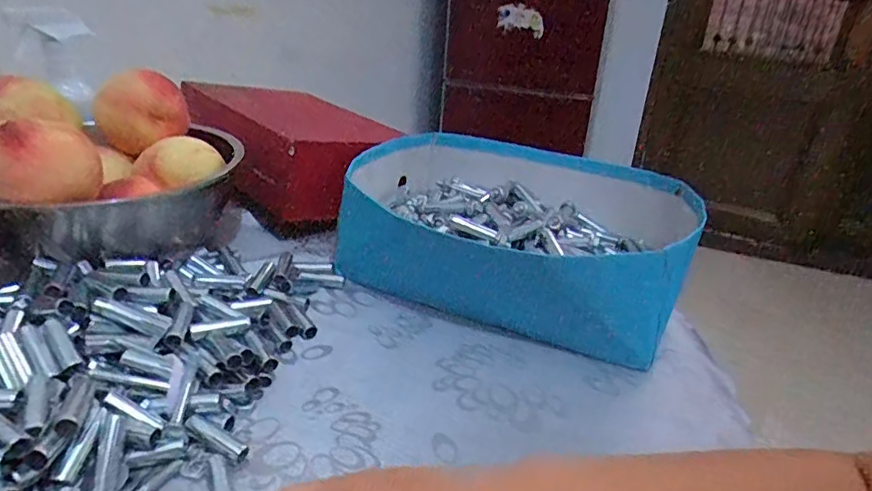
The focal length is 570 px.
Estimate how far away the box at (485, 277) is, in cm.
54.2
